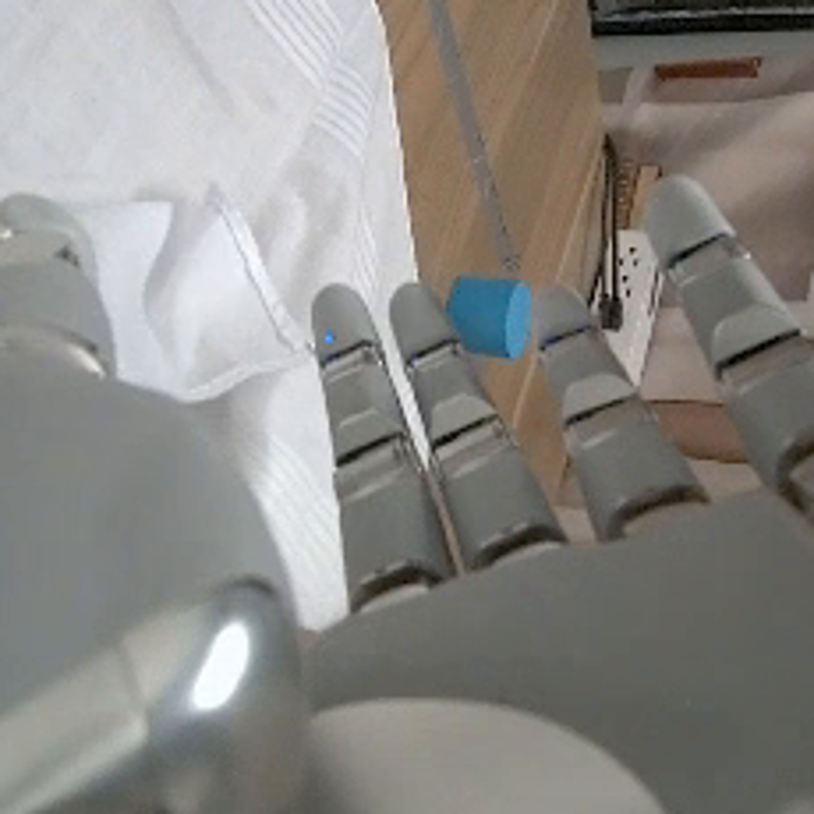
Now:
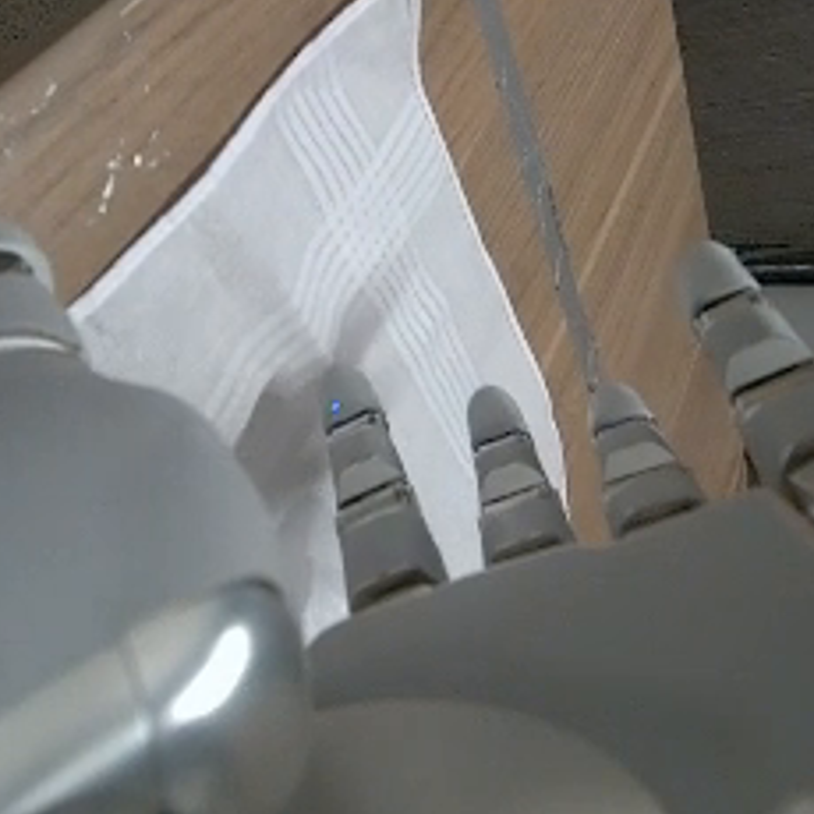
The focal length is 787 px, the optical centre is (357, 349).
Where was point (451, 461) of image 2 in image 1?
out of view
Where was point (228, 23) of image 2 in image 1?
out of view
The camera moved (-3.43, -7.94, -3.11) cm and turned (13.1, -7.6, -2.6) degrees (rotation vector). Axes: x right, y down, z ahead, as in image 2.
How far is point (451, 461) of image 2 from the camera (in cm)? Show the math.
In image 1: out of view, so can't triangulate
Estimated depth ≈ 28.5 cm
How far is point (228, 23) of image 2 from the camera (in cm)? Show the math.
In image 1: out of view, so can't triangulate
Estimated depth ≈ 19.1 cm
